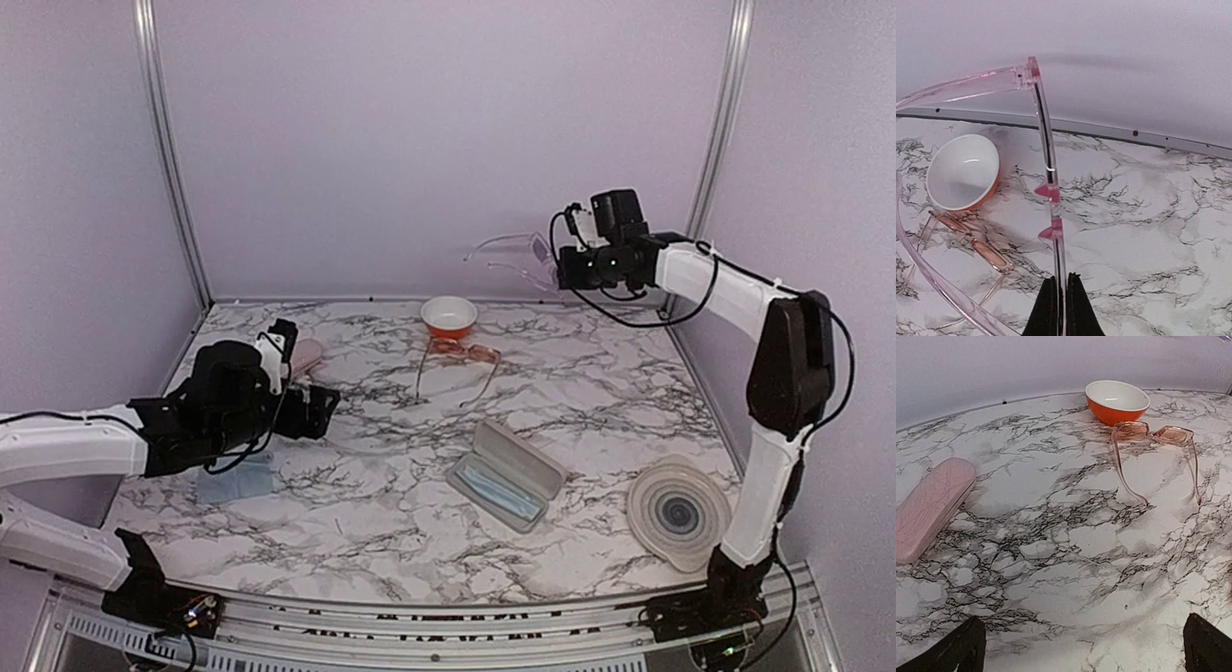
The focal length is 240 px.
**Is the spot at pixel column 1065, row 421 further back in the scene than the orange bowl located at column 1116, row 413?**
Yes.

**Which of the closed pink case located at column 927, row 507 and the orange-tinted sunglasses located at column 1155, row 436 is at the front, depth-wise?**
closed pink case

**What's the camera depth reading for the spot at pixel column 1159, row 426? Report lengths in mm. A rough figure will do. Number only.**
424

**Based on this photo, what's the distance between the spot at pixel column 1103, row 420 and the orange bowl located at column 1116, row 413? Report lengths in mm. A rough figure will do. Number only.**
36

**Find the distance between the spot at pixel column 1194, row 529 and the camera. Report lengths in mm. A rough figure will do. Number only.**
283

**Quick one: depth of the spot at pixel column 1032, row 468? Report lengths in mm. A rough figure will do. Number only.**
338

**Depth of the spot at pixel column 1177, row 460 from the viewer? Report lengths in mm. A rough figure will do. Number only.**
365

